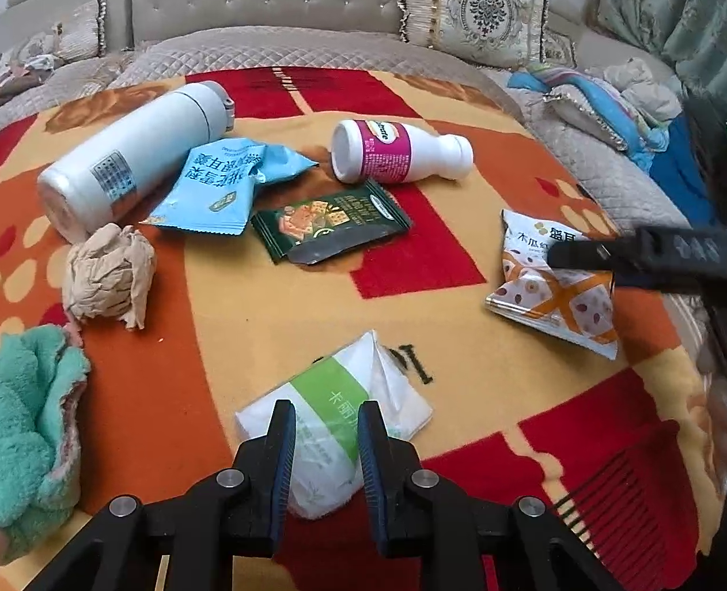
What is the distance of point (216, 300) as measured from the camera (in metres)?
0.182

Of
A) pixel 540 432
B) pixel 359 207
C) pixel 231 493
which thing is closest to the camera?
pixel 231 493

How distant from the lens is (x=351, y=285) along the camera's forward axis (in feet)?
0.670

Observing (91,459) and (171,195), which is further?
(171,195)

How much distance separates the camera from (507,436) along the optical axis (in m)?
0.163

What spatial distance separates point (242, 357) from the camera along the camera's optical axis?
0.165 m

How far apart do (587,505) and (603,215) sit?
32.5 cm

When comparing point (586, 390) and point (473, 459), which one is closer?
point (473, 459)

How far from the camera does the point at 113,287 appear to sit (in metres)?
0.141

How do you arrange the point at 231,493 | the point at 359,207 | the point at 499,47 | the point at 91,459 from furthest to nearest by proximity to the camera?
1. the point at 499,47
2. the point at 359,207
3. the point at 91,459
4. the point at 231,493

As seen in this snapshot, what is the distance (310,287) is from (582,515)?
0.204 meters

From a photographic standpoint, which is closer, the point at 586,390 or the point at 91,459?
the point at 91,459

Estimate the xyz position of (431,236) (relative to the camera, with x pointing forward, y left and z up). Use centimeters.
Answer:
(24.4, -4.8, 4.2)

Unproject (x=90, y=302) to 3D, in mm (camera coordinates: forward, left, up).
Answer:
(135, 132, -1)

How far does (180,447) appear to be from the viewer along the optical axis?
0.429 ft

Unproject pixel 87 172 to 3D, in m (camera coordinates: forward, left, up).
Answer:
(0.155, 0.160, 0.079)

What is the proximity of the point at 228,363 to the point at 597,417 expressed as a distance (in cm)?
22.0

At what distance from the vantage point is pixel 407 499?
72 millimetres

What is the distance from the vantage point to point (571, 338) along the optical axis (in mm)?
181

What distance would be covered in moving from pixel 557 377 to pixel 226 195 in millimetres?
230

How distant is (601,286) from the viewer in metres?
0.180

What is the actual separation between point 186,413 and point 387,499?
11.2 centimetres

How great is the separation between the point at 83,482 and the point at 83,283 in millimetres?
96
